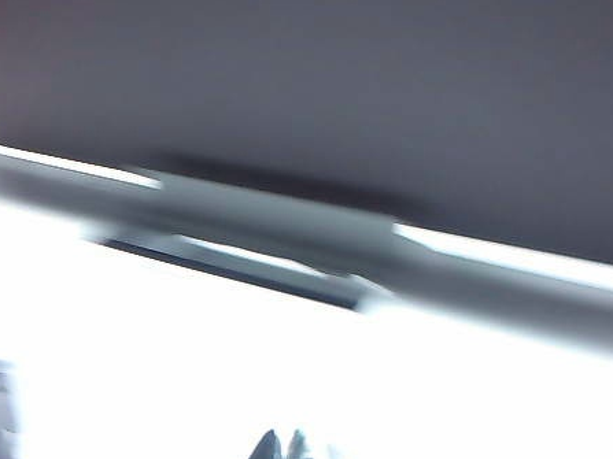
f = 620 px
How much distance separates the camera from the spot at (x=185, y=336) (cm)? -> ~57.5 cm
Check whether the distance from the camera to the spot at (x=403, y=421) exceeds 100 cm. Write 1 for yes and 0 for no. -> 0
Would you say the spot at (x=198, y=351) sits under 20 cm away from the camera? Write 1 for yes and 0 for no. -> 0
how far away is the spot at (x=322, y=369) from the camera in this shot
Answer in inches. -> ~20.8 in
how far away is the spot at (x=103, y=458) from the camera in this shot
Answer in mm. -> ~462 mm
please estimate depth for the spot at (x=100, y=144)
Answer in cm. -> ~85.3 cm
